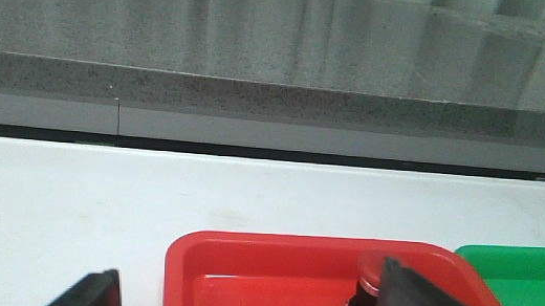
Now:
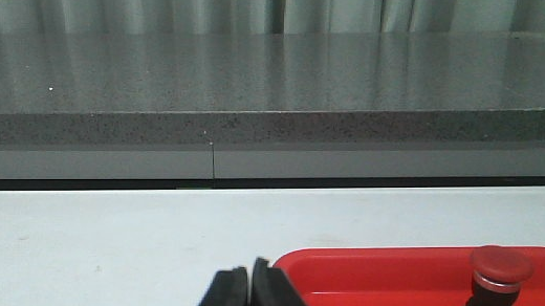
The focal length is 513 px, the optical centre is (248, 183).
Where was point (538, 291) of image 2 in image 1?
hidden
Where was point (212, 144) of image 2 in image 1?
[118, 99]
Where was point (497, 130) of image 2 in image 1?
[403, 117]
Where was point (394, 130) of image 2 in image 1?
[307, 107]
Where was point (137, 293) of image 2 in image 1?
[19, 266]
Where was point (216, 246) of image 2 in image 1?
[112, 215]
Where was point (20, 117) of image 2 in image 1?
out of view
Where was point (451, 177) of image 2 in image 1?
[355, 157]
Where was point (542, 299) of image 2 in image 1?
hidden
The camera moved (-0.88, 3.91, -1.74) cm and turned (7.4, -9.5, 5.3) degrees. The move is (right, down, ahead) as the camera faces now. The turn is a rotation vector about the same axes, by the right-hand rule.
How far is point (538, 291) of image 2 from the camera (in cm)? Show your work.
Match in image 1: hidden, so can't triangulate
Depth ≈ 43.0 cm
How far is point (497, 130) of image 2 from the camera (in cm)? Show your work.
Match in image 1: (403, 117)
Lens distortion: small
Without the rotation = (403, 117) rotated by (-7.4, 9.5, -5.3) degrees = (495, 163)
Disparity in y = 163 - 130 = 33 px
Pixels from centre = 163 - 183 = -20 px
Depth = (focal length · move down - pixels from centre · move ahead) / disparity = (513 · 3.91 - (-20) · (-1.74)) / 33 = (2005.83 - 34.8) / 33 = 1971.03 / 33 = 59.7 cm
